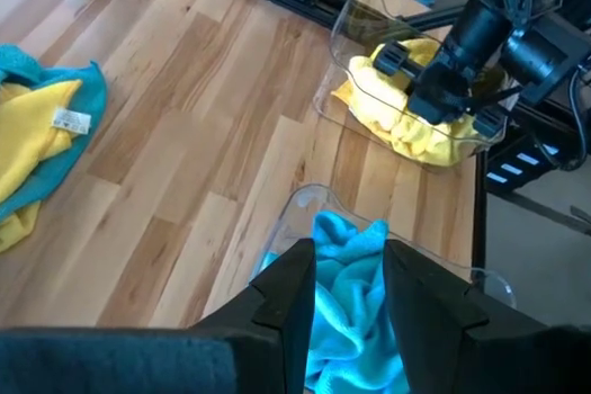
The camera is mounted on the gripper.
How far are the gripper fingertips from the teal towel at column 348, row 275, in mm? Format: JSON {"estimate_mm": 242}
